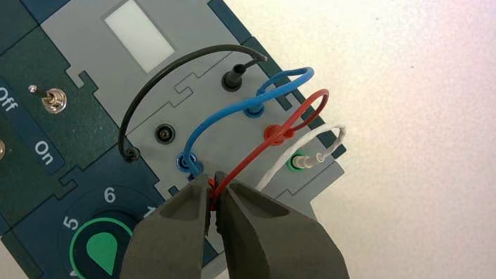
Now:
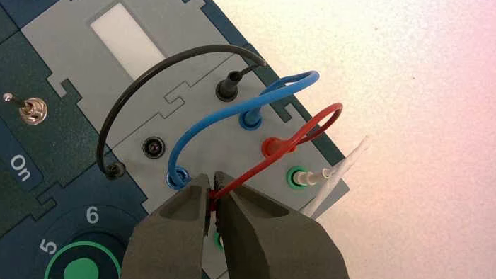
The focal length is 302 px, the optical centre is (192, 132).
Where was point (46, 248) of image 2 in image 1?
[69, 225]
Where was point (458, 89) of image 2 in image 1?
[455, 77]
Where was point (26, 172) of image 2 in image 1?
[49, 156]
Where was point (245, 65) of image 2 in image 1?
[249, 58]
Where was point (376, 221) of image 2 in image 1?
[372, 202]
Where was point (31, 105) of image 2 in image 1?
[52, 95]
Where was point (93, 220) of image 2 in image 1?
[110, 200]
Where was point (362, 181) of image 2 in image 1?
[359, 165]
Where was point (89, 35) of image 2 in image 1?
[104, 29]
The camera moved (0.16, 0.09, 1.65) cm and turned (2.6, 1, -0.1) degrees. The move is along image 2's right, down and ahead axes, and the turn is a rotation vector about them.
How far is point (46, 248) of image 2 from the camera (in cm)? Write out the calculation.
Same point in image 1: (69, 225)
Lens distortion: small
Corrected for the turn = (69, 225) rotated by (-2.6, -1, 0.1) degrees = (61, 241)
Shift in x = 61 - 46 = 15 px
Pixels from centre = 61 - 192 = -131 px
Depth = (focal length · move right - pixels from centre · move ahead) / shift = (302 · 0.16 - (-131) · 1.65) / 15 = (48.32 - (-216.15)) / 15 = 264.47 / 15 = 17.6 cm
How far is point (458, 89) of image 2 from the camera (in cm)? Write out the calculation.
Same point in image 1: (455, 77)
Lens distortion: small
Corrected for the turn = (455, 77) rotated by (-2.6, -1, 0.1) degrees = (444, 92)
Shift in x = 444 - 458 = -14 px
Pixels from centre = 444 - 192 = 252 px
Depth = (focal length · move right - pixels from centre · move ahead) / shift = (302 · 0.16 - 252 · 1.65) / (-14) = (48.32 - 415.8) / (-14) = -367.48 / (-14) = 26.2 cm
